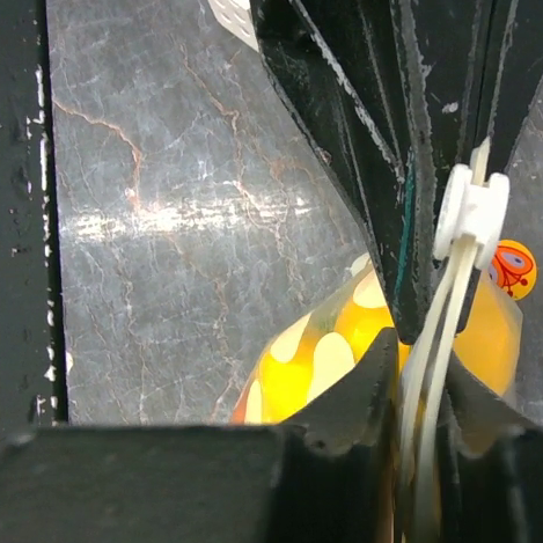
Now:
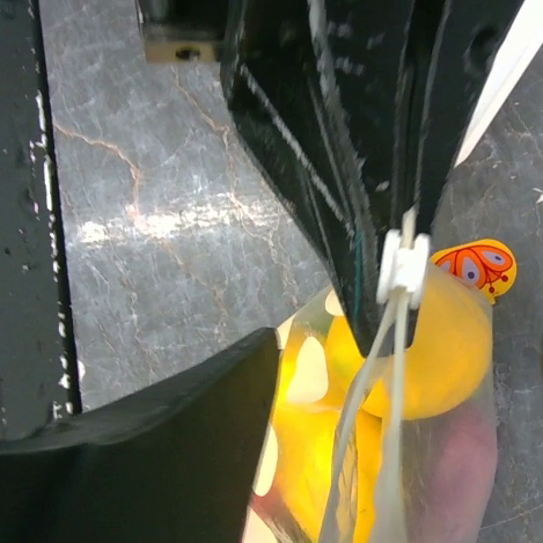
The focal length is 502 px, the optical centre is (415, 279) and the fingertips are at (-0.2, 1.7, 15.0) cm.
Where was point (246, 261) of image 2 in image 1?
[250, 253]
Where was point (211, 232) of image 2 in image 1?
[214, 221]
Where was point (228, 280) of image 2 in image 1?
[231, 273]
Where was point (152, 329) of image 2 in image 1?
[147, 321]
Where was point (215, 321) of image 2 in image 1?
[215, 315]
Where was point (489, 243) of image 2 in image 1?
[509, 244]
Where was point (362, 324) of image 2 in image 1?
[406, 299]
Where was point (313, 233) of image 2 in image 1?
[349, 189]
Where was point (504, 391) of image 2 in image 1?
[518, 402]
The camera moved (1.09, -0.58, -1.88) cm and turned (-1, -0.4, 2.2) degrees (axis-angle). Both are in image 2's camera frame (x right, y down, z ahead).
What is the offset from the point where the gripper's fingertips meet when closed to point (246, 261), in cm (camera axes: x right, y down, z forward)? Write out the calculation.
In image 1: (250, 253)
Lens distortion: small
Without the rotation = (250, 253) rotated by (1, 0.4, -2.2) degrees = (253, 251)
Shift in y = 251 - 261 = -10 px
Pixels from centre = 251 - 279 = -28 px
Depth = (focal length * move down - pixels from centre * move ahead) / shift = (502 * (-0.58) - (-28) * (-1.88)) / (-10) = (-291.16 - 52.64) / (-10) = -343.8 / (-10) = 34.4 cm
Right of the camera = (x - centre x) * depth / focal length = (246 - 415) * 34.4 / 502 = -11.6 cm
Down from the camera = (y - centre y) * depth / focal length = (261 - 279) * 34.4 / 502 = -1.2 cm
From the fingertips = (right, down, depth) - fingertips = (-11.6, -1.2, 34.4) - (-0.2, 1.7, 15.0) = (-11.4, -2.9, 19.4) cm
Would closing now pinch that exact spot? no
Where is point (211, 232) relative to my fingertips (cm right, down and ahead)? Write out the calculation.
In image 1: (214, 221)
Lens distortion: small
Without the rotation = (214, 221) rotated by (1, 0.4, -2.2) degrees = (215, 220)
Shift in y = 220 - 232 = -12 px
Pixels from centre = 220 - 279 = -59 px
Depth = (focal length * move down - pixels from centre * move ahead) / shift = (502 * (-0.58) - (-59) * (-1.88)) / (-12) = (-291.16 - 110.92) / (-12) = -402.08 / (-12) = 33.5 cm
Right of the camera = (x - centre x) * depth / focal length = (211 - 415) * 33.5 / 502 = -13.6 cm
Down from the camera = (y - centre y) * depth / focal length = (232 - 279) * 33.5 / 502 = -3.1 cm
From the fingertips = (right, down, depth) - fingertips = (-13.6, -3.1, 33.5) - (-0.2, 1.7, 15.0) = (-13.4, -4.8, 18.5) cm
Would closing now pinch that exact spot? no
